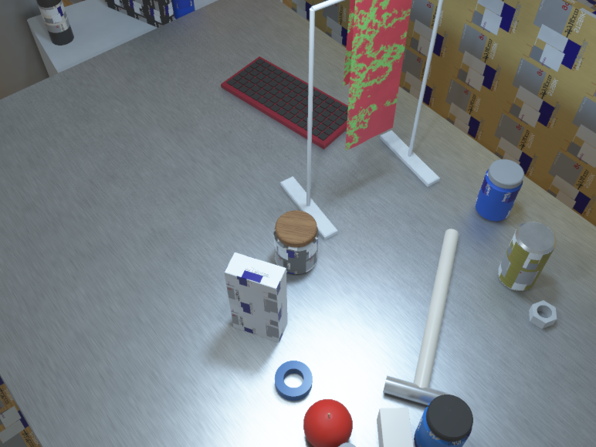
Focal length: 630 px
(1) Can you estimate how far the jar at (443, 427) is from the hammer at (431, 333), in meters? Just the number.
Solution: 0.207
(2) Could you tell me how far apart the block at (394, 431) and the surface at (504, 154) really are, in meters? Just the number.
Solution: 0.812
(3) Which is nearer to us in this shot, the surface at (430, 84) or the block at (394, 431)?
Solution: block at (394, 431)
(4) The surface at (504, 154) and the jar at (443, 427): which of them is farther from the lens?
Solution: surface at (504, 154)
